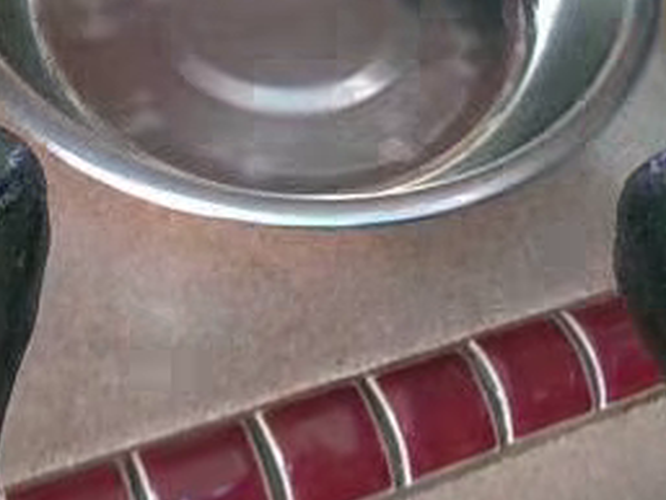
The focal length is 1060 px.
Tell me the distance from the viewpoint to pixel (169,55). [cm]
Approximately 21.1 cm.
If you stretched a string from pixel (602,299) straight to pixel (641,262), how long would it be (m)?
Close to 0.088 m.
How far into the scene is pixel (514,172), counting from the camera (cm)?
Its depth is about 16.8 cm.
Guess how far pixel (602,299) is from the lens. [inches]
The camera is 7.4 in from pixel (602,299).
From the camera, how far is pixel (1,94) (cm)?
Approximately 16.1 cm.
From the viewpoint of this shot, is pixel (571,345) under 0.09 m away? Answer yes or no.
No.
